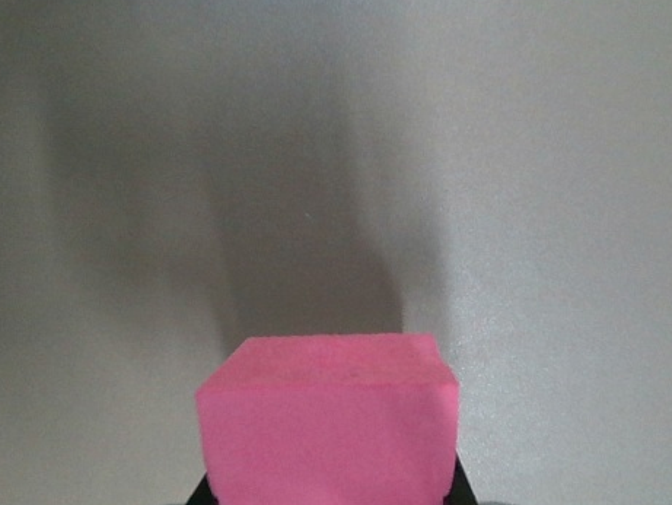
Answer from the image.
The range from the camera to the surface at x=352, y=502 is 0.122 meters.
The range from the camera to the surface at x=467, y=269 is 0.216 meters.
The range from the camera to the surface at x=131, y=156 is 0.220 meters.
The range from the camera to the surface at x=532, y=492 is 0.221 meters.
